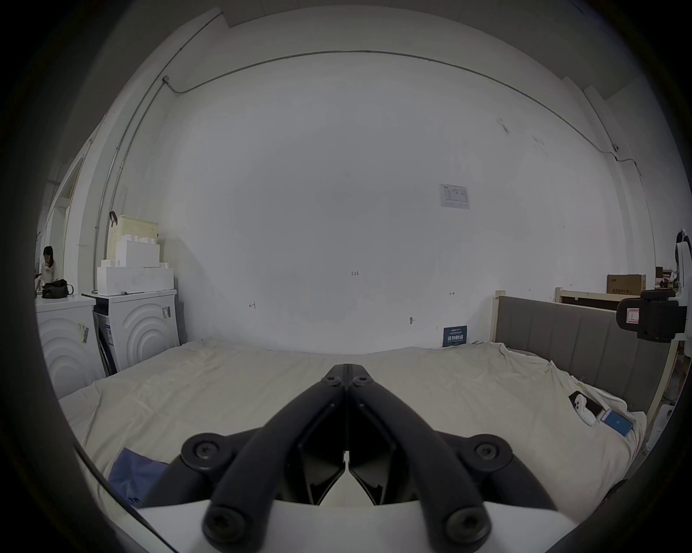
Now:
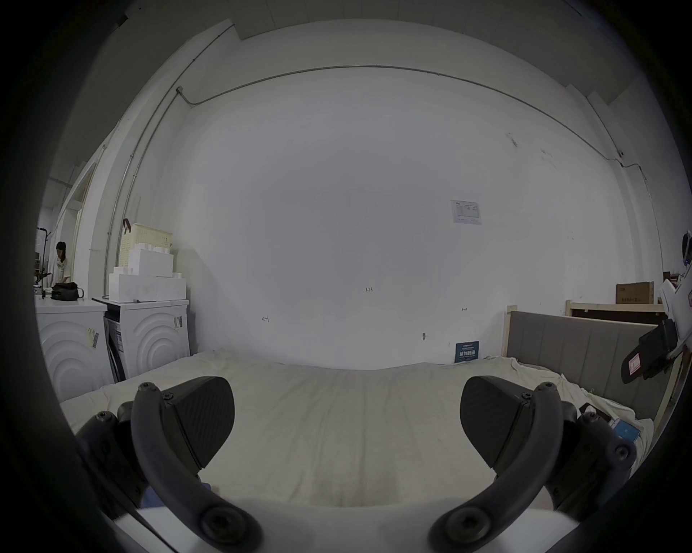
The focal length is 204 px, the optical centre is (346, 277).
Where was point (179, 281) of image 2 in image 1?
[166, 271]
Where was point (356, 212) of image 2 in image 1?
[342, 196]
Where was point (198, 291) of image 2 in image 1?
[185, 280]
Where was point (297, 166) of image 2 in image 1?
[283, 151]
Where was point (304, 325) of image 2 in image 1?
[291, 311]
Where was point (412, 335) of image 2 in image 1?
[399, 319]
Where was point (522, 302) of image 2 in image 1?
[510, 289]
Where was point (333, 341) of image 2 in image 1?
[320, 326]
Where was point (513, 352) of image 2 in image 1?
[501, 337]
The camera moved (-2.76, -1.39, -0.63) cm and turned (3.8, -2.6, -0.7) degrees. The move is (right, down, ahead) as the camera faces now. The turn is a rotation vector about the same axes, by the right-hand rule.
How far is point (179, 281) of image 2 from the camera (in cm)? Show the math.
In image 1: (166, 271)
Lens distortion: too large to triangulate
Depth ~ 113.1 cm
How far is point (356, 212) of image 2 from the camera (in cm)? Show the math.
In image 1: (342, 196)
Lens distortion: small
With the camera's turn undone = (342, 196) rotated by (-3.8, 2.6, 0.7) degrees = (352, 211)
Shift in x = 352 - 356 = -4 px, too small to triangulate
Depth ~ 122.9 cm
